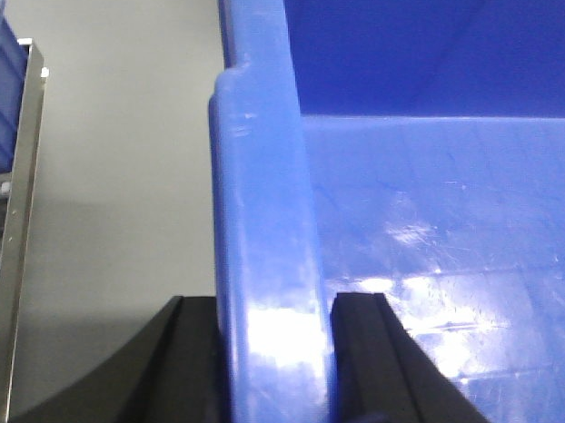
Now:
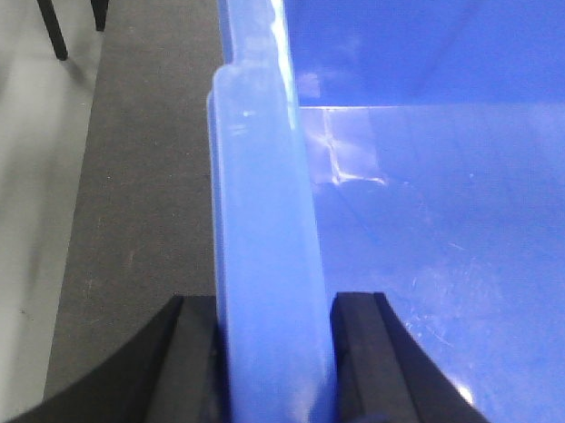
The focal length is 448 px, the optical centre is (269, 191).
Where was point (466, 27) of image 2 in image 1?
[461, 42]
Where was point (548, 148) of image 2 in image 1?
[543, 159]
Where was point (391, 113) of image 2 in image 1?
[386, 124]
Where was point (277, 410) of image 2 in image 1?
moved
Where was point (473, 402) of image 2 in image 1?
hidden
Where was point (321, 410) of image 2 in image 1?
moved
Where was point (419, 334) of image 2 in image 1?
hidden
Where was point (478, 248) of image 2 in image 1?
[474, 261]
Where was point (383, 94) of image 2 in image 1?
[379, 106]
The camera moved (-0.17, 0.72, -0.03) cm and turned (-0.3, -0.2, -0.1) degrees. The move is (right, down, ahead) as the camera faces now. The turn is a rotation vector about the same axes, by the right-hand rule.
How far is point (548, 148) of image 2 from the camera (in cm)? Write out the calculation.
In image 1: (543, 159)
Lens distortion: small
Without the rotation = (543, 159) rotated by (0.3, 0.2, 0.1) degrees = (545, 157)
Shift in y = 157 - 148 = 9 px, too small to triangulate
Estimated depth ≈ 34.1 cm
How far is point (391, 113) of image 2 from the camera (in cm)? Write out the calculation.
In image 1: (386, 124)
Lens distortion: small
Without the rotation = (386, 124) rotated by (0.3, 0.2, 0.1) degrees = (388, 122)
Shift in y = 122 - 113 = 9 px, too small to triangulate
Estimated depth ≈ 32.9 cm
